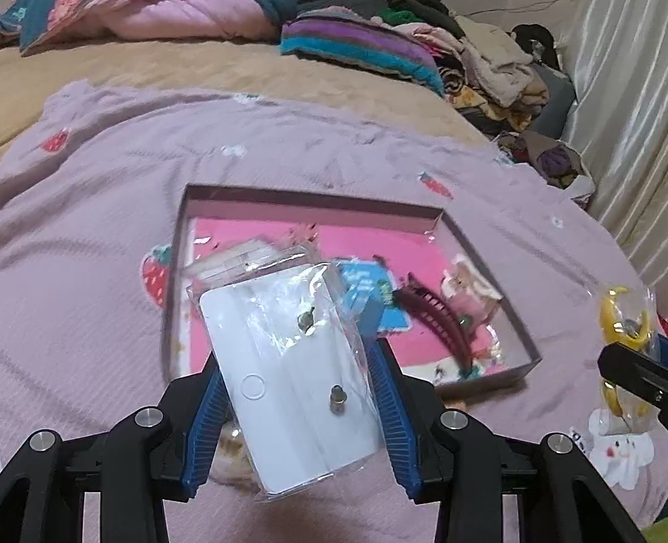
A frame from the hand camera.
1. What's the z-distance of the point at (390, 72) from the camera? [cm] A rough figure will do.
It's about 114 cm away.
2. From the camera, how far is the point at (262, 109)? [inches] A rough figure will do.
Roughly 23 in.
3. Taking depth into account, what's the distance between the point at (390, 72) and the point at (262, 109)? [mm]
The distance is about 763 mm.
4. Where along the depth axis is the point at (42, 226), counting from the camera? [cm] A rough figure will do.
Maybe 27 cm.
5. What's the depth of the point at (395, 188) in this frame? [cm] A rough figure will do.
Estimated at 51 cm.
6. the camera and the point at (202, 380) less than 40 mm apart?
no
